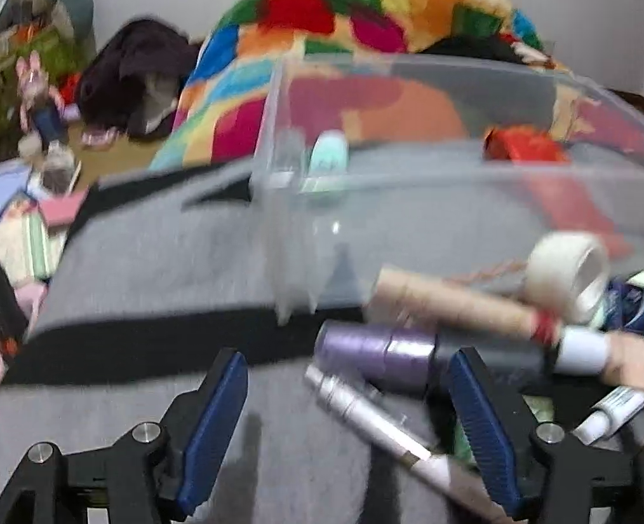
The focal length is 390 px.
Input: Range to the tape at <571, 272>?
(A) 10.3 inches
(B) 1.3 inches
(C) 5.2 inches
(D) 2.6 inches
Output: (C) 5.2 inches
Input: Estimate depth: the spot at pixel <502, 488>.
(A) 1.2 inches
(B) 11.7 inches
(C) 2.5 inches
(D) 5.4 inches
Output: (C) 2.5 inches
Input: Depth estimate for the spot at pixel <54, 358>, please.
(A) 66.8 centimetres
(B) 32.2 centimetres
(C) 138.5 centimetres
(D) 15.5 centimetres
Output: (D) 15.5 centimetres
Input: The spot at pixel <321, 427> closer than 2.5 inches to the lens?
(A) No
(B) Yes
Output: (A) No
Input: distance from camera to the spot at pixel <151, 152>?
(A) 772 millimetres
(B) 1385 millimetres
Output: (A) 772 millimetres
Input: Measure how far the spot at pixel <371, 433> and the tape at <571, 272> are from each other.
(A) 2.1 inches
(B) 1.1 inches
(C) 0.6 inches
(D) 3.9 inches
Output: (D) 3.9 inches
